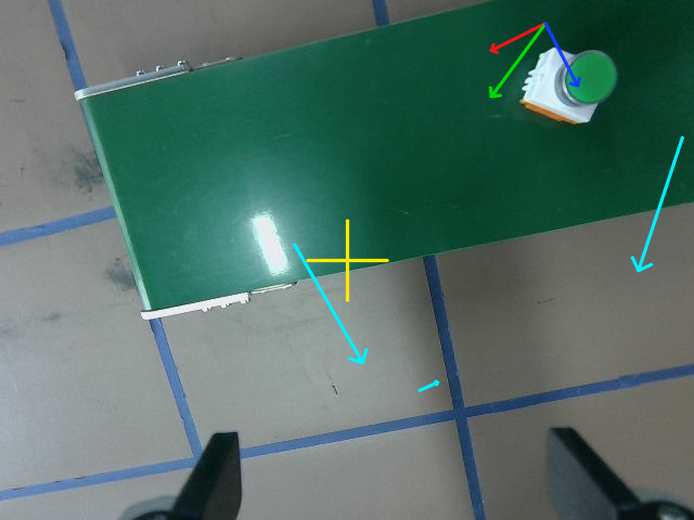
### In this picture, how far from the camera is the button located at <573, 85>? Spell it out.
twenty-nine centimetres

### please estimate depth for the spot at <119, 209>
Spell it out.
thirty-five centimetres

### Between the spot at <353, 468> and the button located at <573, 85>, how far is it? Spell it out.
thirty-six centimetres

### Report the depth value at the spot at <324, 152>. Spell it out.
thirty-three centimetres

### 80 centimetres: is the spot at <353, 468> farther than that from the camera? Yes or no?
no

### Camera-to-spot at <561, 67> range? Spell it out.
twenty-nine centimetres

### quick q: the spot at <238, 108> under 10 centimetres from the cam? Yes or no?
no

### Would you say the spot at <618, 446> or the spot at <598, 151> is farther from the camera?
the spot at <618, 446>

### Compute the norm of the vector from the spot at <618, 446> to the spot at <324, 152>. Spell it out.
thirty-six centimetres

